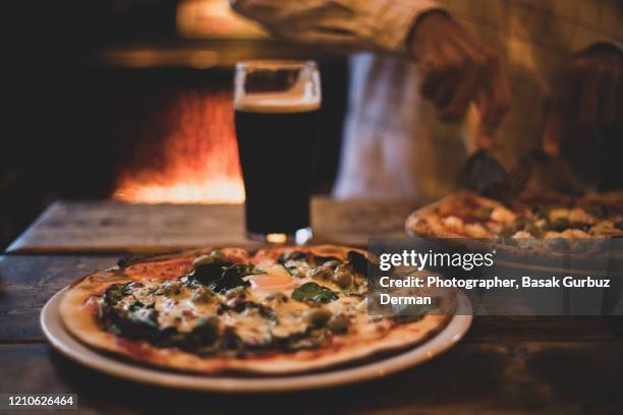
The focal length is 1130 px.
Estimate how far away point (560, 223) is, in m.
0.983
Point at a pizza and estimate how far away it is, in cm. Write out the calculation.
Pixel: (239, 309)
Endpoints: (59, 309), (447, 315)
Apparent size = sqrt((447 - 59)^2 + (315 - 309)^2) = 388 px
True size ≈ 28.2 cm
Depth = focal length * true size / apparent size = 1130 * 28.2 / 388 = 82.1 cm
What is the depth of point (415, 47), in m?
1.218
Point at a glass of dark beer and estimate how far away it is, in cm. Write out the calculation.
Pixel: (277, 144)
Endpoints: (277, 61), (279, 242)
Apparent size = sqrt((279 - 277)^2 + (242 - 61)^2) = 181 px
True size ≈ 17.5 cm
Depth = focal length * true size / apparent size = 1130 * 17.5 / 181 = 109.3 cm
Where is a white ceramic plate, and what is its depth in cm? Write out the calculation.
Pixel: (248, 382)
Endpoints: (50, 343), (447, 349)
Apparent size = sqrt((447 - 50)^2 + (349 - 343)^2) = 397 px
True size ≈ 26.0 cm
Depth = focal length * true size / apparent size = 1130 * 26.0 / 397 = 74.0 cm
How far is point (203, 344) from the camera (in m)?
0.774
